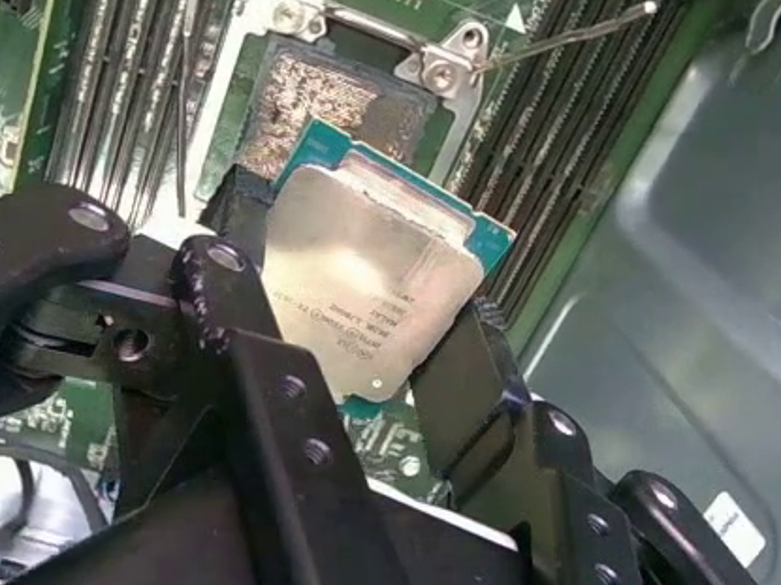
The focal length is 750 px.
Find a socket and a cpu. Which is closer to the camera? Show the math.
Socket: at (311, 74), depth ≈ 21.4 cm
Cpu: at (373, 286), depth ≈ 14.4 cm
Comparison: 14.4 < 21.4
Answer: cpu
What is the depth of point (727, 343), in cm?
17.3
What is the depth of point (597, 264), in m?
0.236
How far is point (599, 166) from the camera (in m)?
0.228
